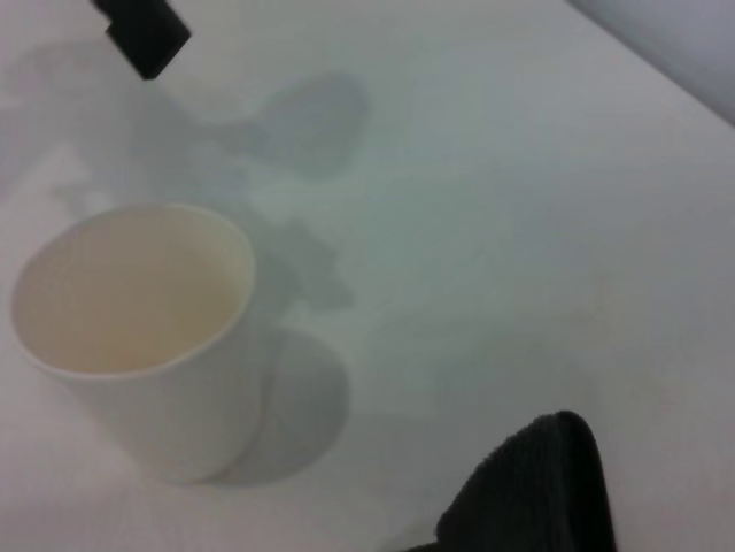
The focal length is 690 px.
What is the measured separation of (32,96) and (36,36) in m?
0.076

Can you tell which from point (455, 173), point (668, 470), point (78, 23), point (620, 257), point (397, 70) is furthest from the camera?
point (78, 23)

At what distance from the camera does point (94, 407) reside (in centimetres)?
20.6

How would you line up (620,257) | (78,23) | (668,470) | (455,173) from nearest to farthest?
1. (668,470)
2. (620,257)
3. (455,173)
4. (78,23)

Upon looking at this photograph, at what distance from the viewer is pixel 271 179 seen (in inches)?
14.60

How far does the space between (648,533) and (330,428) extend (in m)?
0.118

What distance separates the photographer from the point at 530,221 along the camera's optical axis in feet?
1.116

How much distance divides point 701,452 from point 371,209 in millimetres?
182

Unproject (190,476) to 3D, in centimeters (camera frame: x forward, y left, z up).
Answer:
(25.8, 6.8, -7.3)

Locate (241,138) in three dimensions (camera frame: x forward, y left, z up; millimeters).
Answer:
(396, 76, 79)

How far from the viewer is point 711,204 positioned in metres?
0.340

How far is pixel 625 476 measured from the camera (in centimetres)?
25.3

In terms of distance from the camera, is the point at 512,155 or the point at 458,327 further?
the point at 512,155

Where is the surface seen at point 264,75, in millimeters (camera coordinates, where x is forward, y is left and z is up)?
(437, 69, 127)

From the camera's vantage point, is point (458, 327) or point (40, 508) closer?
point (40, 508)

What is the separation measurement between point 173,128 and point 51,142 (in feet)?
0.226

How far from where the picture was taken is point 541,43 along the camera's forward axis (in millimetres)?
440

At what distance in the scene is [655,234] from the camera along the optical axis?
1.082ft

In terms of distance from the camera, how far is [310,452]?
0.868ft

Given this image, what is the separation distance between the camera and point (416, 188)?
0.361m

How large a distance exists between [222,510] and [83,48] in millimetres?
349

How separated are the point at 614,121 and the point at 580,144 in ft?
0.092
